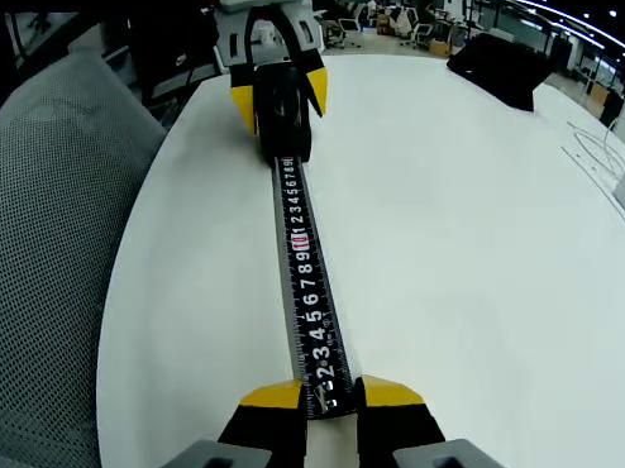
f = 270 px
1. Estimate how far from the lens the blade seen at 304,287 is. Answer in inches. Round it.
Roughly 6 in from the viewpoint.
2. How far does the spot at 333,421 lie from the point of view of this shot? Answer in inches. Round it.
4 in, roughly.
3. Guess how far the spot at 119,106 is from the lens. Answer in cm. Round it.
Looks like 25 cm.
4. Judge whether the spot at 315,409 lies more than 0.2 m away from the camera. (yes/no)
No.
